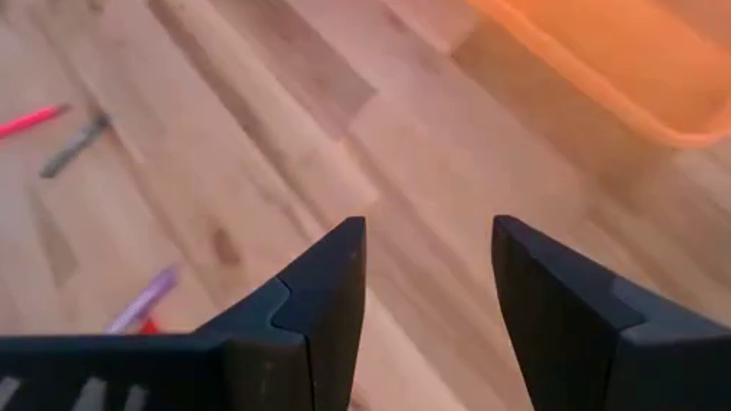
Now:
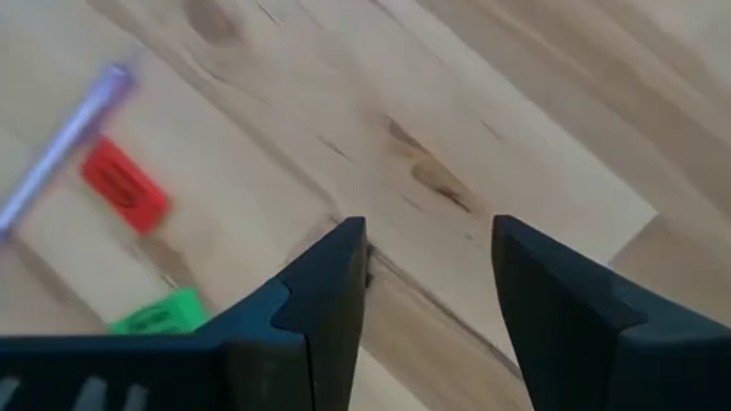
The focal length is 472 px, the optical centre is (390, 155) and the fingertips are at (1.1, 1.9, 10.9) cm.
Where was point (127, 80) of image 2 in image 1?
[170, 282]
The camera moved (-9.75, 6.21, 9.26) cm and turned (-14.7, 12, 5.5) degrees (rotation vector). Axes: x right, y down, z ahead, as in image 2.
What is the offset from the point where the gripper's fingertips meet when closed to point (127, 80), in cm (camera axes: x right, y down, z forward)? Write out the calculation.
Same point in image 1: (170, 282)
Lens distortion: small
Without the rotation = (170, 282) rotated by (14.7, -12, -5.5) degrees = (57, 193)
Shift in y = 193 − 80 = 113 px
Pixels from centre = 193 − 155 = 38 px
Depth = (focal length × move down − pixels from centre × move ahead) ÷ shift = (472 × 6.21 − 38 × 9.26) ÷ 113 = (2931.12 − 351.88) ÷ 113 = 2579.24 ÷ 113 = 22.8 cm
Right of the camera ≈ -12.9 cm
Down from the camera ≈ -3.7 cm
Offset = (right, down, depth) − fingertips = (-12.9, -3.7, 22.8) − (1.1, 1.9, 10.9) = (-14.0, -5.6, 11.9) cm
Would the fingertips close on that exact spot? no
